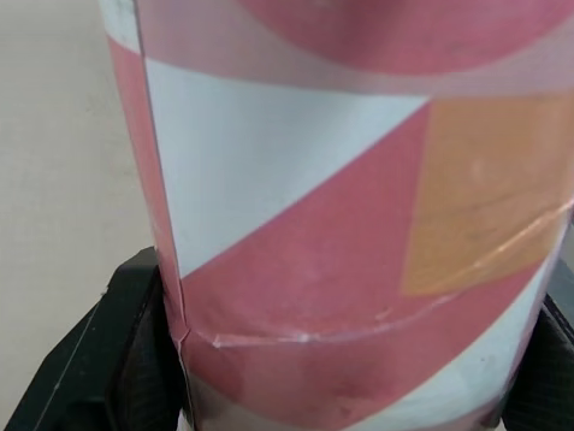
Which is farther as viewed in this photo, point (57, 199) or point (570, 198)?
point (57, 199)

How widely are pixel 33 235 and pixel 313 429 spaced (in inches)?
4.44

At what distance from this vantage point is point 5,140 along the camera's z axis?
15.2 centimetres

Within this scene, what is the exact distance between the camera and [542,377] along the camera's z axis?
66mm

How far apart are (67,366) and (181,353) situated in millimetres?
14

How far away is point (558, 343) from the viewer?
6.2 centimetres

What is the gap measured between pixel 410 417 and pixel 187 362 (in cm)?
3.1

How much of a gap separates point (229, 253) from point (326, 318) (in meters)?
0.013

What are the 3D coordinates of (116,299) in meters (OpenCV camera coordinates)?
(-0.025, 0.012, 0.069)

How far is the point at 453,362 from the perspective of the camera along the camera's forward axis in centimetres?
5.7

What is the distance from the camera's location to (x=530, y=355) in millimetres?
68

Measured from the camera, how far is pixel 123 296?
0.069m

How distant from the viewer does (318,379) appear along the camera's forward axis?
0.187 feet

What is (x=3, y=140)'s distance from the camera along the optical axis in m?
0.152

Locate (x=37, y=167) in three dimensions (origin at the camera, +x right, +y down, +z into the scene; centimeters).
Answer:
(-7.8, -1.5, 14.9)

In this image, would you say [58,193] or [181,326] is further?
[58,193]
